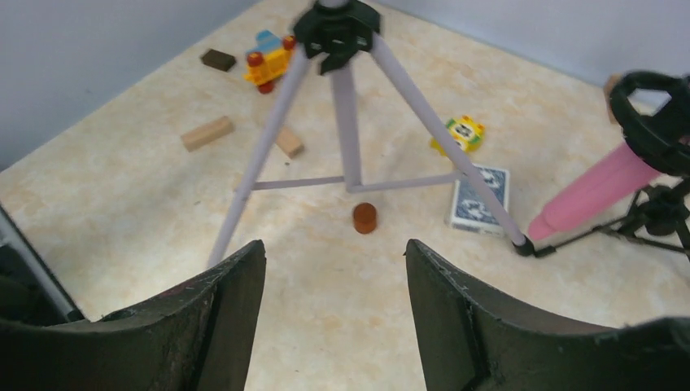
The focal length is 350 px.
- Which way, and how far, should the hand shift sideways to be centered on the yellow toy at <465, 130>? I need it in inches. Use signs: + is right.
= +6.8
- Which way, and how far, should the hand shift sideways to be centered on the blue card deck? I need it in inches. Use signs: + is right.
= +6.0
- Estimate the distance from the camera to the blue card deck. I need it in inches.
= 16.4
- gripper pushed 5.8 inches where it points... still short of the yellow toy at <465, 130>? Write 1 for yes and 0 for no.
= 1
